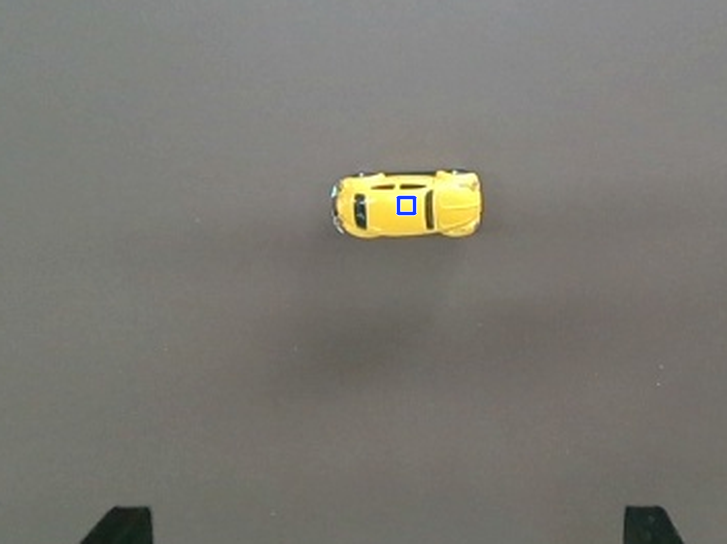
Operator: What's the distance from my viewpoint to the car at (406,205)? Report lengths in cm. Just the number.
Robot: 57.2
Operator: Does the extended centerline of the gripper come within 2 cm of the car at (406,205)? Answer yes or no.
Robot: no
